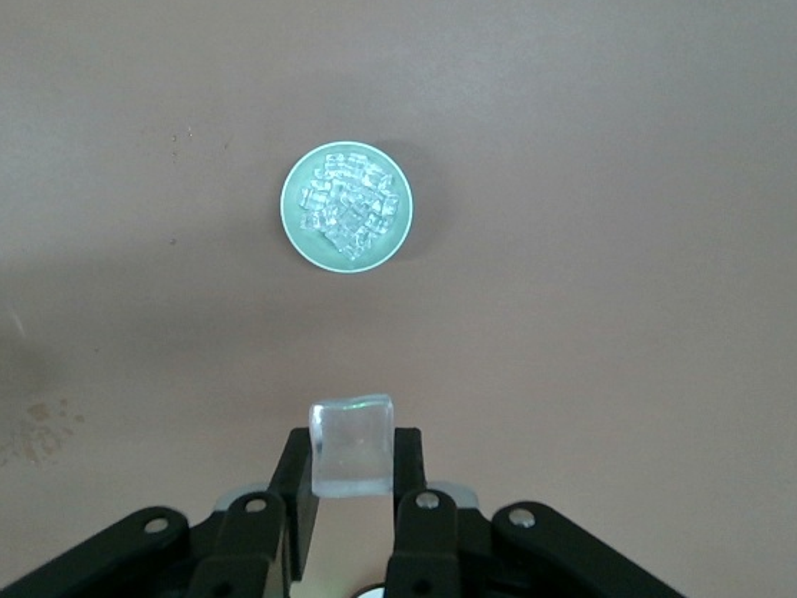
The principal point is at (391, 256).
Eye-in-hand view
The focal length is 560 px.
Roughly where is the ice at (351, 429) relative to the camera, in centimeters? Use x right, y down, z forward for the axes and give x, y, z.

(-1.2, 5.0, 16.1)

